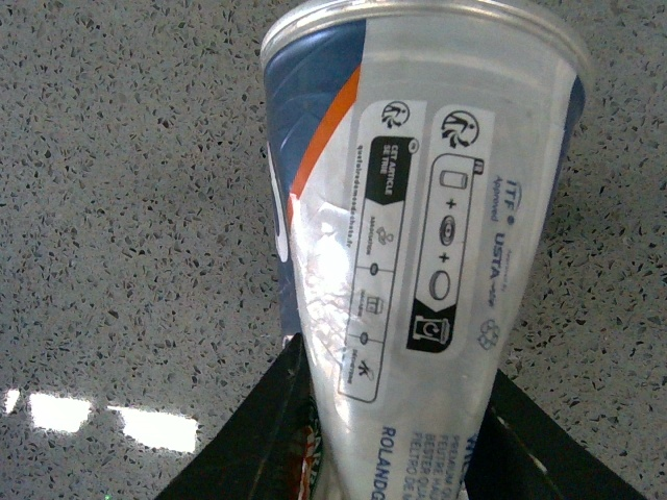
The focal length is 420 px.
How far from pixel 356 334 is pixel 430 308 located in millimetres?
12

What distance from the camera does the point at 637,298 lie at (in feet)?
0.42

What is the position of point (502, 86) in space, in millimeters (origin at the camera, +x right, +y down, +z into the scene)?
(27, -27, 65)

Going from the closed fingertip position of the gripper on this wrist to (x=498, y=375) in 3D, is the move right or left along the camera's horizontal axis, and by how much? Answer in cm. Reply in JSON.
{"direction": "right", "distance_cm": 2.3}

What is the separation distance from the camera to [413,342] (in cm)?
6.4

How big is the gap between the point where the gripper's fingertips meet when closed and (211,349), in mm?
73

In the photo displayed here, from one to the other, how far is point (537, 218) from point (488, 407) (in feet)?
0.11

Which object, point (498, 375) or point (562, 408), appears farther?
point (562, 408)

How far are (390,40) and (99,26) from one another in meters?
0.14

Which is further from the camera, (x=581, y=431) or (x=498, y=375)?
(x=581, y=431)

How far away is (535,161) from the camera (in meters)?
0.07

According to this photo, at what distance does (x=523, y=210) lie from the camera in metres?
0.07

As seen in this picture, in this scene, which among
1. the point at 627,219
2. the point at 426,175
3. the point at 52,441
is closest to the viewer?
the point at 426,175

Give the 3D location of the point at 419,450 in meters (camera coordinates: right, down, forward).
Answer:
(0.014, 0.031, 0.066)

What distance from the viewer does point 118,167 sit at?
151mm

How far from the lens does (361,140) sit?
6.6 cm

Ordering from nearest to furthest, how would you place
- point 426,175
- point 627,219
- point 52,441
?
point 426,175, point 627,219, point 52,441

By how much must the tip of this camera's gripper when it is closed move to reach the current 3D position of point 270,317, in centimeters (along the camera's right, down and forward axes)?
(-3.0, -0.1, 4.5)

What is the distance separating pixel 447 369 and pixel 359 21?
58mm

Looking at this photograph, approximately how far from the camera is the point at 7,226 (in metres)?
0.16

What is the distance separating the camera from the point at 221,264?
0.484ft

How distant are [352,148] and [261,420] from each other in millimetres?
46

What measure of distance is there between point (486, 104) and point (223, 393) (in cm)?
13.0

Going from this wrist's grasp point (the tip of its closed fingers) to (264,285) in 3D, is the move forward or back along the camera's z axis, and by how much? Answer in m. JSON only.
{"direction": "forward", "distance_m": 0.045}

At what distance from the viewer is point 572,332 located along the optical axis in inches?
5.24

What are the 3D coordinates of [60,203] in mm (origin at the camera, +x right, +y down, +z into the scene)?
(-103, -19, 156)

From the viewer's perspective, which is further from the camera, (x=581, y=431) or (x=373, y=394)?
(x=581, y=431)
